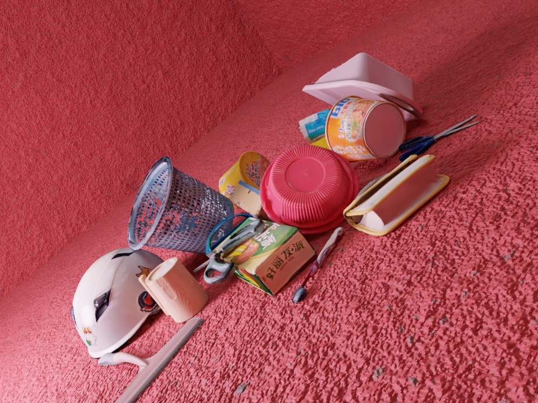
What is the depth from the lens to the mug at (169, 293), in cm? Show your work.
Edge pixels: (156, 266), (195, 314)
Real span across the view ≈ 12.5 cm
Span in pixels = √((195 − 156)² + (314 − 266)²) = 62 px
Focal length ≈ 510 px
Depth = focal length × real span / span in pixels = 510 × 12.5 / 62 = 102.8 cm
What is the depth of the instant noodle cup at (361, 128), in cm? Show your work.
Edge pixels: (325, 128), (406, 128)
Real span across the view ≈ 17.5 cm
Span in pixels = 406 − 325 = 81 px
Depth = focal length × real span / span in pixels = 510 × 17.5 / 81 = 110.2 cm
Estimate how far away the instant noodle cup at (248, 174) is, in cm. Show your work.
Edge pixels: (263, 155), (226, 196)
Real span across the view ≈ 14.7 cm
Span in pixels = √((263 − 226)² + (196 − 155)²) = 55 px
Depth = focal length × real span / span in pixels = 510 × 14.7 / 55 = 136.3 cm
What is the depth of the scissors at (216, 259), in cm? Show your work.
Edge pixels: (251, 216), (204, 281)
Real span across the view ≈ 14.8 cm
Span in pixels = √((251 − 204)² + (281 − 216)²) = 80 px
Depth = focal length × real span / span in pixels = 510 × 14.8 / 80 = 94.3 cm
